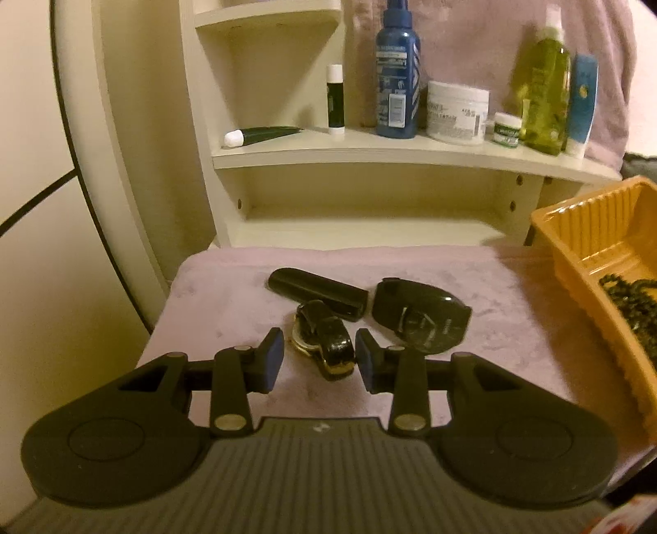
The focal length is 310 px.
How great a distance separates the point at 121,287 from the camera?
1.261 feet

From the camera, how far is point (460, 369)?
79 mm

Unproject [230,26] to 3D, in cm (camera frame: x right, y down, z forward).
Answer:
(-8.1, -20.5, 19.8)

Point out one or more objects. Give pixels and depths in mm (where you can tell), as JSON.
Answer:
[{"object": "cream shelf", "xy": [370, 152], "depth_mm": 241}, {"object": "blue bottle", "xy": [396, 74], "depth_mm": 223}, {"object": "white jar", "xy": [458, 113], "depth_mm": 232}, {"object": "bigger black watch", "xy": [419, 321], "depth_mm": 185}, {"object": "black strap", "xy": [325, 343]}]

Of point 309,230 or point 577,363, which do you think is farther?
point 309,230

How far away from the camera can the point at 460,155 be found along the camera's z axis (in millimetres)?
235

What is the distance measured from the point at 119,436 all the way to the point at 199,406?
0.420 feet

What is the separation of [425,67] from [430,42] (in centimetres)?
2.9

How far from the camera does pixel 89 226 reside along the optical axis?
1.019 feet

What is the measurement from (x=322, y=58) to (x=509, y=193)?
262mm

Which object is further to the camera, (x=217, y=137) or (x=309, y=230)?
(x=309, y=230)

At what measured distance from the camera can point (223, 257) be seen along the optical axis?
0.276 meters

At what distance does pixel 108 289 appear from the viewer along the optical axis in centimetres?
35.7

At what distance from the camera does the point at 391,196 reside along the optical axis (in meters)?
0.356

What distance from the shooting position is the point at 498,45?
0.224 meters

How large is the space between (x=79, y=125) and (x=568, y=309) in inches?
21.50

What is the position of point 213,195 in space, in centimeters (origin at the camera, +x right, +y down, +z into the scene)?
(-10.1, -6.2, 26.5)

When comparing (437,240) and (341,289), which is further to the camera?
(437,240)
